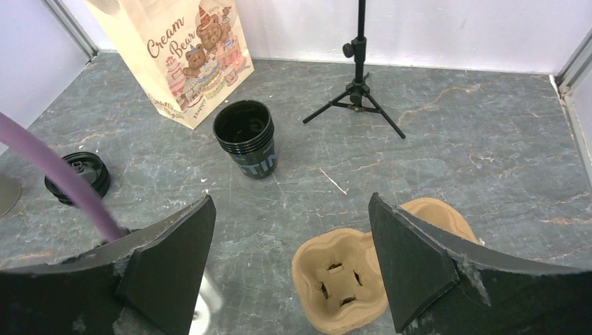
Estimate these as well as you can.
Of the two, the spot at pixel 373,146 and the spot at pixel 455,215, the one nearest the camera is the spot at pixel 455,215.
Of the spot at pixel 56,254 and the spot at pixel 47,78, the camera is farther from the spot at pixel 47,78.
A string stretched from the spot at pixel 416,189 to the spot at pixel 290,165 would measure 21.4 cm.
Comparing how far the spot at pixel 401,320 and the spot at pixel 416,189 are from the camera, the farther is the spot at pixel 416,189.
Seen from the camera, the spot at pixel 290,165 lies at a depth of 53.8 cm.
